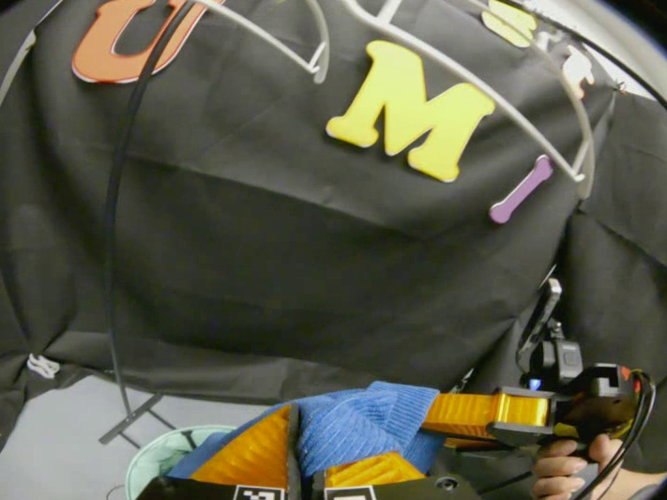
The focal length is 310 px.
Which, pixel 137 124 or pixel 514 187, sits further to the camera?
pixel 514 187

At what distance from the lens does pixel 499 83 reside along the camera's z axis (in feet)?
1.773

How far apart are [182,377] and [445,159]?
1.153 meters

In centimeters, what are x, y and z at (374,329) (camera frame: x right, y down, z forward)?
(13.4, 28.4, 91.0)

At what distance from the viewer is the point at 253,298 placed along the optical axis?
0.759 m

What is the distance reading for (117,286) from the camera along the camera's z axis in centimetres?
64.2

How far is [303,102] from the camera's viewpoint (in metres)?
0.495

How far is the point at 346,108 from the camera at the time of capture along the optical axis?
1.697 feet

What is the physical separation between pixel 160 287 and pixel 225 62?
2.029 ft

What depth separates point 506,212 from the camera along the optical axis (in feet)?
2.264

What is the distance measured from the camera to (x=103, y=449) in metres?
0.560

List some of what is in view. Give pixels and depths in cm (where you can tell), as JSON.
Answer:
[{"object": "pale green laundry hamper", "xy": [161, 459]}, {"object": "blue knitted garment", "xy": [358, 426], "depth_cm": 9.7}]

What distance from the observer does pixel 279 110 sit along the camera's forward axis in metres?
0.493

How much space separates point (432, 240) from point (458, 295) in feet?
0.762

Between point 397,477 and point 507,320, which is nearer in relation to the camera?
point 397,477

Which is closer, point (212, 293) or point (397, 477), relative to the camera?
point (397, 477)

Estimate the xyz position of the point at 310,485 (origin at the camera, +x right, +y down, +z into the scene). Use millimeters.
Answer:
(-6, 86, 68)

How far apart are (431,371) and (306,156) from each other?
0.925 metres
